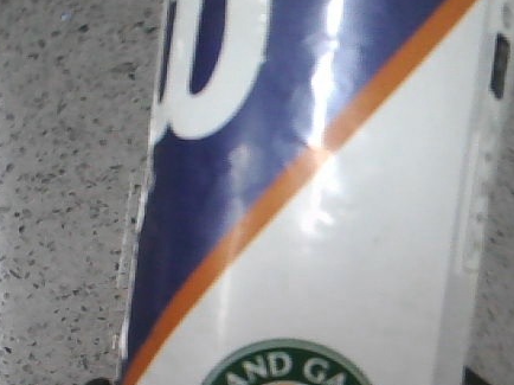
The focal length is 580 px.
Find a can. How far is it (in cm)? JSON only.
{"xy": [326, 116], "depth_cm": 7.6}
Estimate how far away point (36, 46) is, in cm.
22.8
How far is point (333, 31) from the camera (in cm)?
7.5
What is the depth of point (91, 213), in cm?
22.7
